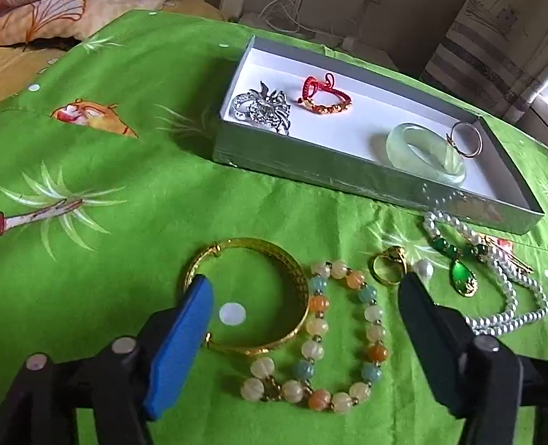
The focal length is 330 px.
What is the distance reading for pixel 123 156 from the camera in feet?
0.617

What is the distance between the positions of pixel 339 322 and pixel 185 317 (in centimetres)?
9.0

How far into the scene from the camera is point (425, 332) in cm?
9.0

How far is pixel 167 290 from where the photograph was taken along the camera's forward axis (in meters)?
0.147

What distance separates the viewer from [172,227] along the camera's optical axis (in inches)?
6.63

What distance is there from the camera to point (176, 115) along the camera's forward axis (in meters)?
0.228

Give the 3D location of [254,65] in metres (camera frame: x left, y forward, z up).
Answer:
(0.022, 0.302, 0.155)

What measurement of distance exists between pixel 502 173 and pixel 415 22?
0.919 metres

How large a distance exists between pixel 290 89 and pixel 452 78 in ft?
2.284

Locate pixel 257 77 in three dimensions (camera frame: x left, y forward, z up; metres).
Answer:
(0.018, 0.291, 0.137)

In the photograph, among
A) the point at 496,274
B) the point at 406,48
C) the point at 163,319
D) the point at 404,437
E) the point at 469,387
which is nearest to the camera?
the point at 469,387

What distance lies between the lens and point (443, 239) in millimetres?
207

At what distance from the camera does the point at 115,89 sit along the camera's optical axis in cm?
23.2

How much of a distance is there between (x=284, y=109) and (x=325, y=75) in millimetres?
109

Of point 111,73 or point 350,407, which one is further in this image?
point 111,73

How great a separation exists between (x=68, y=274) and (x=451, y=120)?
40.5 centimetres

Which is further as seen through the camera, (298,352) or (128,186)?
(128,186)

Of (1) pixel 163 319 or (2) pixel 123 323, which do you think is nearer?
(1) pixel 163 319

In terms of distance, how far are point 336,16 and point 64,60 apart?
0.955 metres

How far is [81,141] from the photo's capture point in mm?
186

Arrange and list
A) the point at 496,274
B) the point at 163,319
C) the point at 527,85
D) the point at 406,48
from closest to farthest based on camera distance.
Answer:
1. the point at 163,319
2. the point at 496,274
3. the point at 527,85
4. the point at 406,48

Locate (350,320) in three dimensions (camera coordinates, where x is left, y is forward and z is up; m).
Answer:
(-0.038, 0.160, -0.051)

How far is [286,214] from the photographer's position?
19.5 cm
